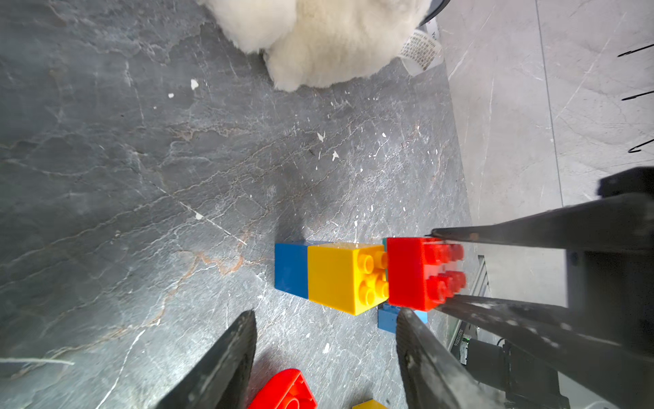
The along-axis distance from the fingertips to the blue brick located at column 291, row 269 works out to 6.0 centimeters.
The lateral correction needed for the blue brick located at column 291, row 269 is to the left.
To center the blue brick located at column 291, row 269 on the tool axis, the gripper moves 2.5 centimeters to the left and 2.9 centimeters down.
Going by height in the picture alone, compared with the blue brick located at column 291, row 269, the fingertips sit lower.
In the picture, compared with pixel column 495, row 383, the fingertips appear higher.
